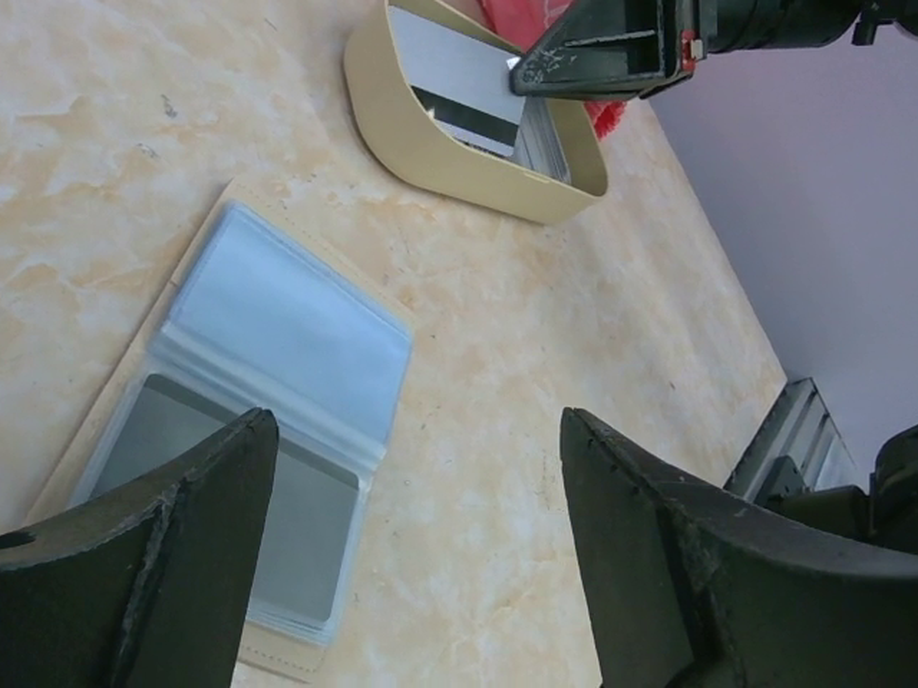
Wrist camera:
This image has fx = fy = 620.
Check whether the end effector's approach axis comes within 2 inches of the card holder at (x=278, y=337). no
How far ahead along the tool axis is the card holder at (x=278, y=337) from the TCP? Approximately 0.067 meters.
